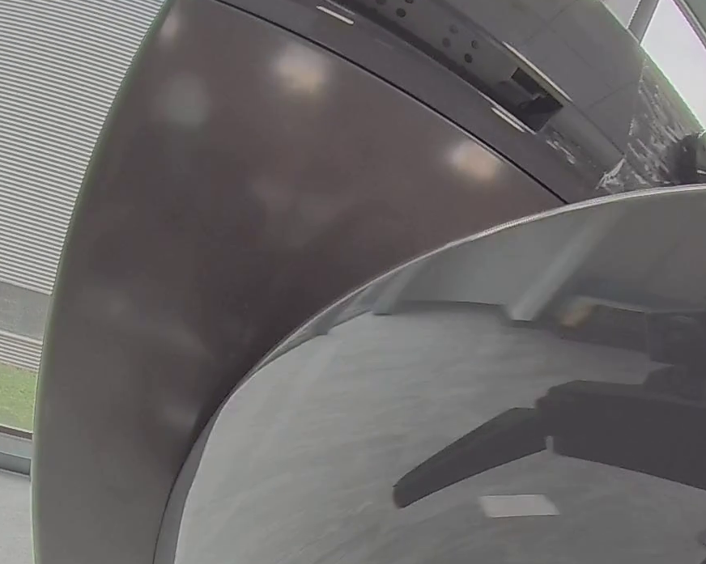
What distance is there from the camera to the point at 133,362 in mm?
169

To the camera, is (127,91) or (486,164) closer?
(127,91)

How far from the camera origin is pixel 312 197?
0.178 metres

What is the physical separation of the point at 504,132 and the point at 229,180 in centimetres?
12.2

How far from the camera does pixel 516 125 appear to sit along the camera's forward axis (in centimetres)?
19.2

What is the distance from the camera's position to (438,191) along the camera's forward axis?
0.191 metres

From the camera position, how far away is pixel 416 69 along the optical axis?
17.8 cm

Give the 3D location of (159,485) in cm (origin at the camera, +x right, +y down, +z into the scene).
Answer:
(-9.3, 8.7, 17.5)

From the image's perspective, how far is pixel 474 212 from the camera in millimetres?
196

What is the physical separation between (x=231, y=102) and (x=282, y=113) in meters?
0.020

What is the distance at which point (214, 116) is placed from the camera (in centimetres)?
16.4

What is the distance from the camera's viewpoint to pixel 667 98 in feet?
0.712

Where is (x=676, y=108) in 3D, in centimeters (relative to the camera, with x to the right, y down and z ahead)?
(19.4, -12.5, 21.9)

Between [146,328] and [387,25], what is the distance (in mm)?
156

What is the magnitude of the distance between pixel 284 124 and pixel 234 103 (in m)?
0.021

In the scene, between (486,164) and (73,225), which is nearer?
(73,225)

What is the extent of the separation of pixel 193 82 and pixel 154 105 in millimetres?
16

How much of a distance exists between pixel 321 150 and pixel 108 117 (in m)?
0.083

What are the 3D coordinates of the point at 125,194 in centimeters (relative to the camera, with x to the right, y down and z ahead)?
(-8.7, -3.6, 16.0)

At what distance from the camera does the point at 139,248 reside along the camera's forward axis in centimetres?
16.4
